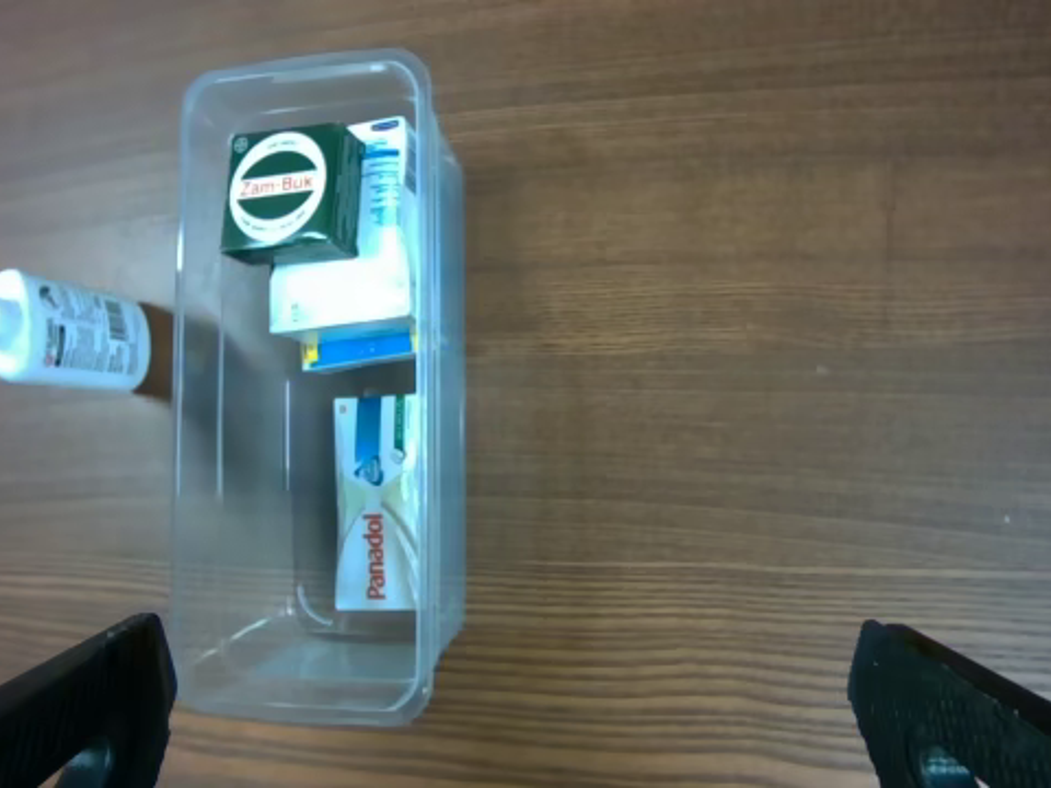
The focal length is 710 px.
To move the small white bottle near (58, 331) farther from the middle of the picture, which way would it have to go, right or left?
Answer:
left
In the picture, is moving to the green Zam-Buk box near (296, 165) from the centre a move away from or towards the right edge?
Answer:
away from
